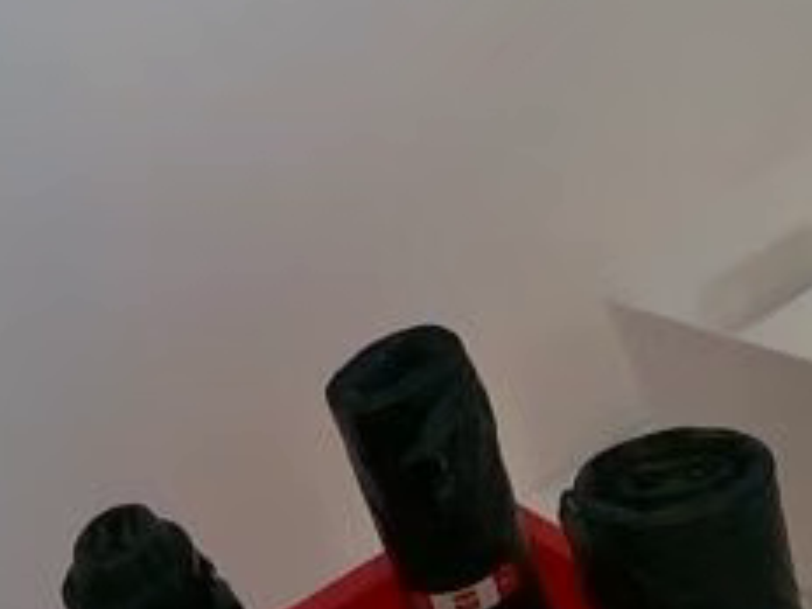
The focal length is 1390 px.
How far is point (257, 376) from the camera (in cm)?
56.0
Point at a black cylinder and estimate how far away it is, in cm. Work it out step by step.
Location: (414, 414)
Endpoints: (403, 589), (524, 543)
Size in the image = √((524 − 403)² + (589 − 543)²) = 129 px
Physical size ≈ 4.0 cm
Depth = focal length × physical size ÷ size in the image = 1390 × 4.0 ÷ 129 = 43.1 cm
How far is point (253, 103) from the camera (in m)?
0.537
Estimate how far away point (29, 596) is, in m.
0.530
